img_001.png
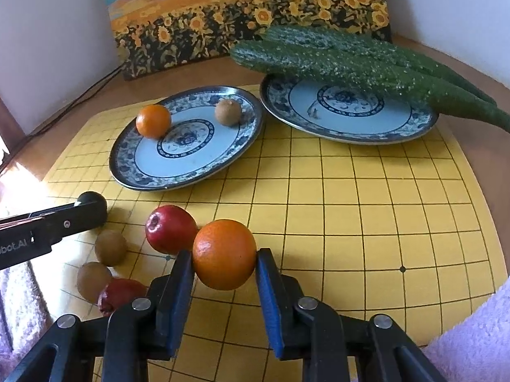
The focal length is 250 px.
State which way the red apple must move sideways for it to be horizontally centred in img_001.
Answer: Right.
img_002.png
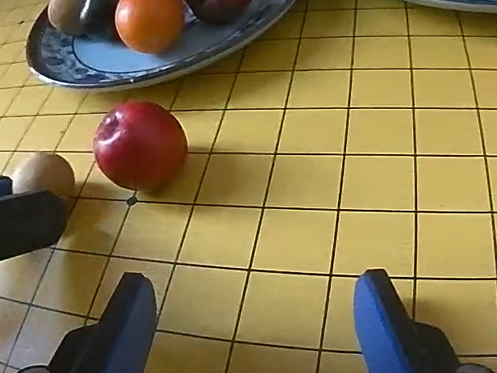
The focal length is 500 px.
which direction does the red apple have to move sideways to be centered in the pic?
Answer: Right.
